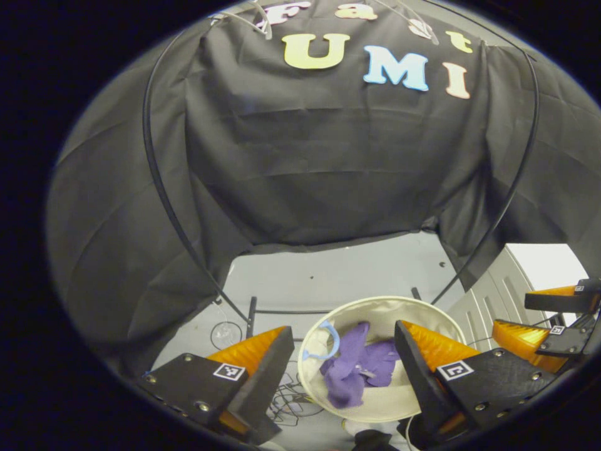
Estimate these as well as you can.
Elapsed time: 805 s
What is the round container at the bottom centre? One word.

Basket

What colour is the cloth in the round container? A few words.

Purple

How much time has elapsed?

805 seconds have elapsed.

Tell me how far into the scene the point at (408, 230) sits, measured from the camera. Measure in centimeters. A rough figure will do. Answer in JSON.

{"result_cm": 122}

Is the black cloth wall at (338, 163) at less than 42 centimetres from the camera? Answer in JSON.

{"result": false}

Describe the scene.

A fisheye view shows a space enclosed by black cloth, with colourful letters attached near the top. Black and orange gripper fingers are on either side of a pale round container holding a purple cloth. A white drawer unit stands on the right, and cables lie on the grey floor.

